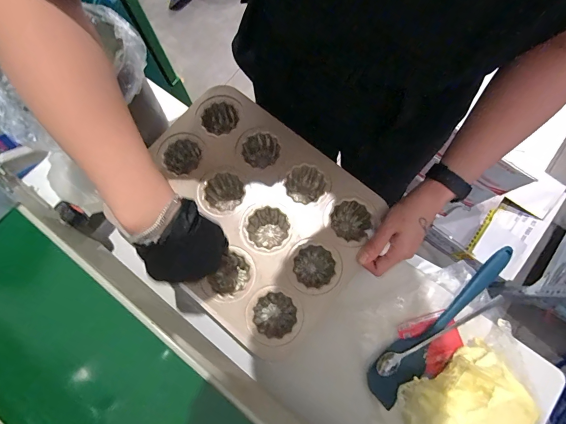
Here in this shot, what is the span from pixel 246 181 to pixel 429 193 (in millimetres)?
235

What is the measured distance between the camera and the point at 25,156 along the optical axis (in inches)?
18.74

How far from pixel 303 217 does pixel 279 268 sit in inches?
2.92

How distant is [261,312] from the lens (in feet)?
1.464

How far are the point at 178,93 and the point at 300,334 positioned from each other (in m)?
0.892

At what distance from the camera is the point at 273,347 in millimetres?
391

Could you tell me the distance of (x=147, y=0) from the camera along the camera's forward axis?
1.296 metres

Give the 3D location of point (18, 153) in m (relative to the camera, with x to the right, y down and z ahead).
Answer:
(-0.379, -0.083, 0.464)

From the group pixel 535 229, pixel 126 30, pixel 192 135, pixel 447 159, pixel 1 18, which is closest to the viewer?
pixel 1 18

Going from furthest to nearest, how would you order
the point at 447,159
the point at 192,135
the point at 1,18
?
the point at 192,135 → the point at 447,159 → the point at 1,18

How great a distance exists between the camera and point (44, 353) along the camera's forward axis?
0.417m

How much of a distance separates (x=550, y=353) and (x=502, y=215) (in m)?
0.522

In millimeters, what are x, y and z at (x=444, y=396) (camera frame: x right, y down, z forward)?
(186, 212, 372)

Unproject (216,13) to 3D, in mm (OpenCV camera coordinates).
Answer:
(-302, -906, 1477)

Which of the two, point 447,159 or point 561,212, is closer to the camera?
point 447,159

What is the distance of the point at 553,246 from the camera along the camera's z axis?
1077 millimetres

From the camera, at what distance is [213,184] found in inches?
18.06

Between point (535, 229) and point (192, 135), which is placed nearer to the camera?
point (192, 135)

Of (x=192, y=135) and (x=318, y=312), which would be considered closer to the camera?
(x=318, y=312)

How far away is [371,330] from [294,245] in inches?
5.98

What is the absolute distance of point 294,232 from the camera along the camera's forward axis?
0.426 meters

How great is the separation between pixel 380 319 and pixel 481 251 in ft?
2.790

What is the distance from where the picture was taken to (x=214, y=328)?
0.445 meters
